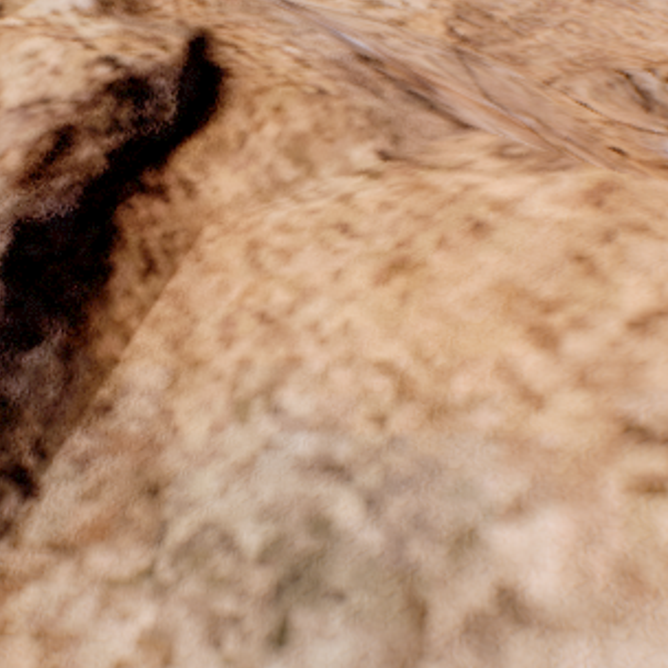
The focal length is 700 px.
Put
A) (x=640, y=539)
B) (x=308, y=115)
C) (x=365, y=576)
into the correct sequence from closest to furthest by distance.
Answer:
1. (x=640, y=539)
2. (x=365, y=576)
3. (x=308, y=115)

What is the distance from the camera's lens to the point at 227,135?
4743 mm

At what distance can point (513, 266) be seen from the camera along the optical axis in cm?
378

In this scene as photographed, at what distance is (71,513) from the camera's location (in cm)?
357

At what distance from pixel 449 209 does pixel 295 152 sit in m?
1.28

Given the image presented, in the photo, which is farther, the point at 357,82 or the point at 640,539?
the point at 357,82

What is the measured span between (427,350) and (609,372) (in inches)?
30.5

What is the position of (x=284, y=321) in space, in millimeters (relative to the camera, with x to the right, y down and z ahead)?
(-292, -83, 3955)

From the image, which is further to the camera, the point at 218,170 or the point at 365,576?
the point at 218,170

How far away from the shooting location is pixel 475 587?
3.10 metres

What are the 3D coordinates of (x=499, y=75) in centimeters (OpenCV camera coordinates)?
(183, -294, 803)

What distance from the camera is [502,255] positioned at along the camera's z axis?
3837 mm

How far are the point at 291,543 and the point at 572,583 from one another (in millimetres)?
1137

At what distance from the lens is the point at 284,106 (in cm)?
493

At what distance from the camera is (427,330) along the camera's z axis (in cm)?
369

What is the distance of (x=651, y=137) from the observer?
775 centimetres

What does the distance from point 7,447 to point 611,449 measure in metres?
2.81

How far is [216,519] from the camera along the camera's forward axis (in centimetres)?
355

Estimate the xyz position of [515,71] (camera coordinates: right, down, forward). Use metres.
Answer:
(2.12, -3.17, 8.53)

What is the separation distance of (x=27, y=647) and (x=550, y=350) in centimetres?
274

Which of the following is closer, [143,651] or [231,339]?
[143,651]

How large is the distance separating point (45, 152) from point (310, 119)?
1892 mm

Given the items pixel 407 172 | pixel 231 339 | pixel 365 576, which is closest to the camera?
pixel 365 576
